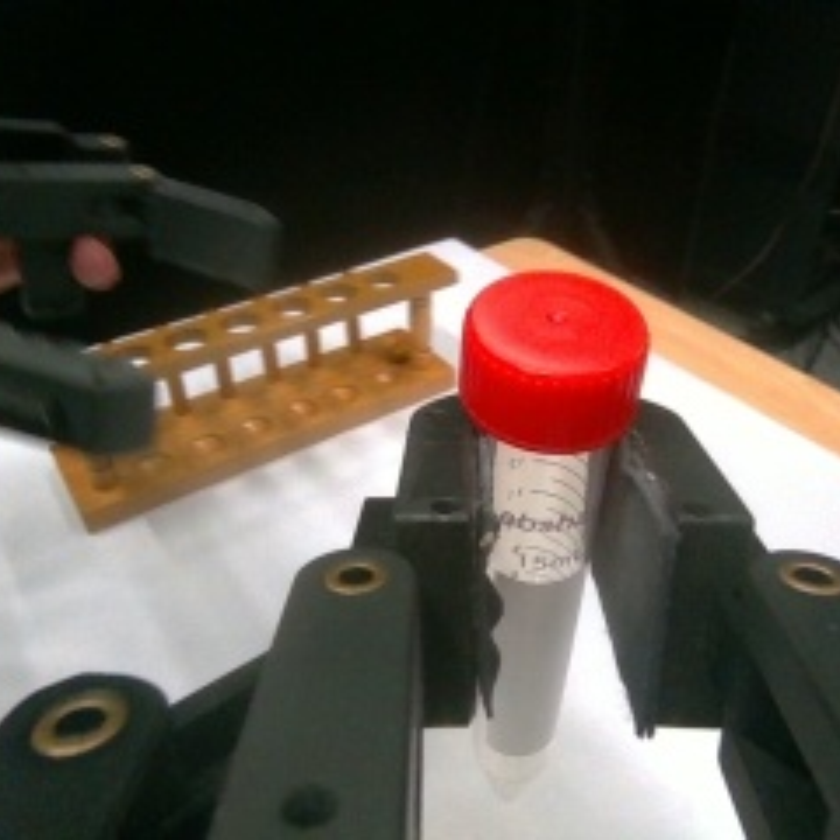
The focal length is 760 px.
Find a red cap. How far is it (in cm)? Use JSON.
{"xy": [554, 341], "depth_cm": 8.1}
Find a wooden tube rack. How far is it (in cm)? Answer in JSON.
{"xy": [236, 418], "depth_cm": 45.7}
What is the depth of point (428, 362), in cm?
50.7
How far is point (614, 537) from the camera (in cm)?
8.8
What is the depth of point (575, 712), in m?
0.324
